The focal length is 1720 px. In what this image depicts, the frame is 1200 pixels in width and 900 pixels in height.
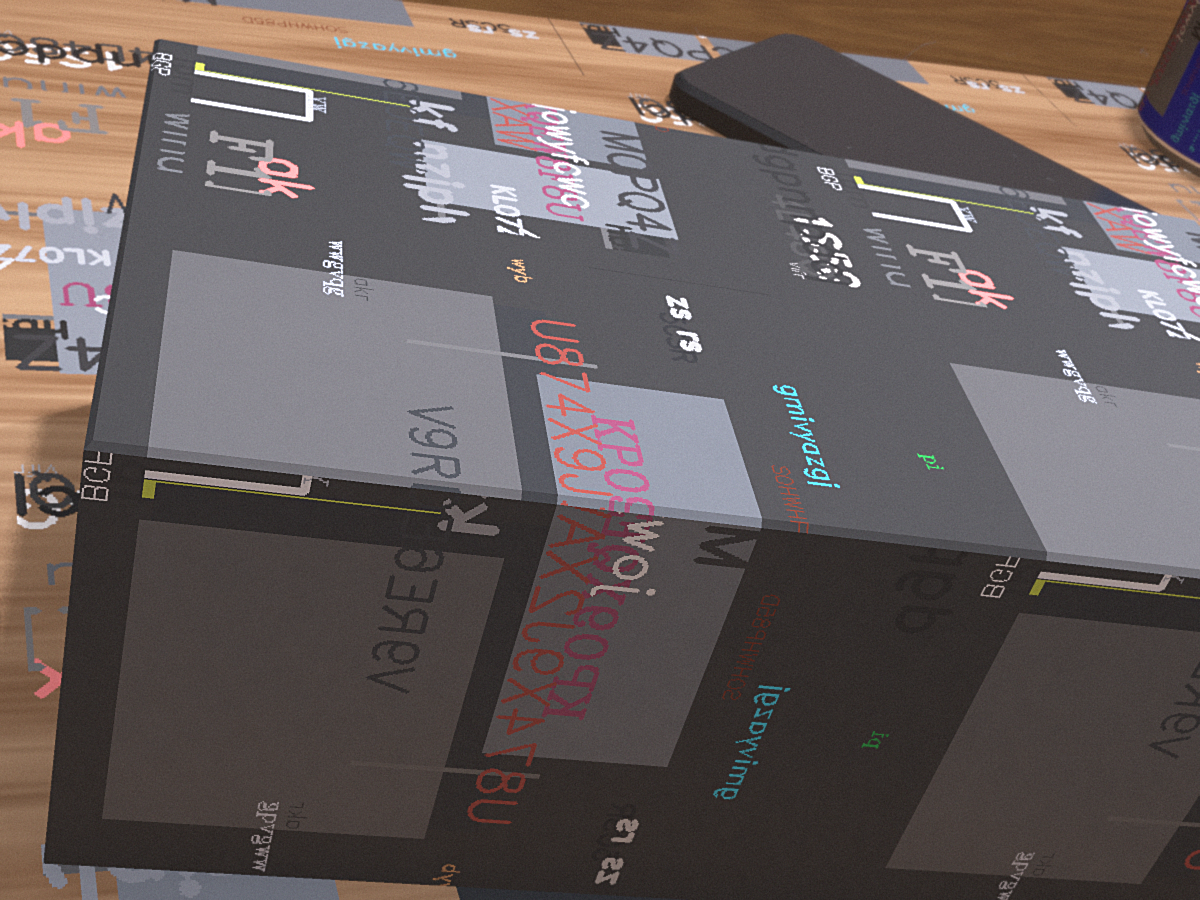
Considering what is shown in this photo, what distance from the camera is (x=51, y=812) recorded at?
0.687 ft

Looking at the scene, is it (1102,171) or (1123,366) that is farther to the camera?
(1102,171)

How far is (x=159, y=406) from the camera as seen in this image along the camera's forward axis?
0.185 meters

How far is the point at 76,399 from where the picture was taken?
0.292 meters

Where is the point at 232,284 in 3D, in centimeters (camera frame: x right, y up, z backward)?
(-4.5, 2.0, -20.8)

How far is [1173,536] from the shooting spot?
0.708 ft

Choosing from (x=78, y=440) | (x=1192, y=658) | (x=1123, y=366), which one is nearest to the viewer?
(x=1192, y=658)

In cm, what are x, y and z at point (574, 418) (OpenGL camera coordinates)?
(-0.3, 0.4, -20.3)

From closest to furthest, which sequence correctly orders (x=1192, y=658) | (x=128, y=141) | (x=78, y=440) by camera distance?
(x=1192, y=658) < (x=78, y=440) < (x=128, y=141)

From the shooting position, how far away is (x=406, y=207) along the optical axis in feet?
0.768

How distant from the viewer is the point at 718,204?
25.9 cm

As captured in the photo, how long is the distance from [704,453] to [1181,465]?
0.071 meters

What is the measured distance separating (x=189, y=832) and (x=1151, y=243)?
18.1cm

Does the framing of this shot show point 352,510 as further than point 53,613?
No

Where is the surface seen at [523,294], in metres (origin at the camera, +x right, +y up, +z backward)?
(-0.010, 0.020, -0.223)

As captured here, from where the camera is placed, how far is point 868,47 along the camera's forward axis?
1.857ft

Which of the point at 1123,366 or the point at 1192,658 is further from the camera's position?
the point at 1123,366

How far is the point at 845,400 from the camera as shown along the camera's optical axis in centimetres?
22.2

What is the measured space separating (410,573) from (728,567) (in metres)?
0.037

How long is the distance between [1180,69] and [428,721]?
0.381 metres

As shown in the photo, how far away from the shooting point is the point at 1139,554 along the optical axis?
21.1 cm

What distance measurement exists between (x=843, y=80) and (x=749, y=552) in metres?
0.305
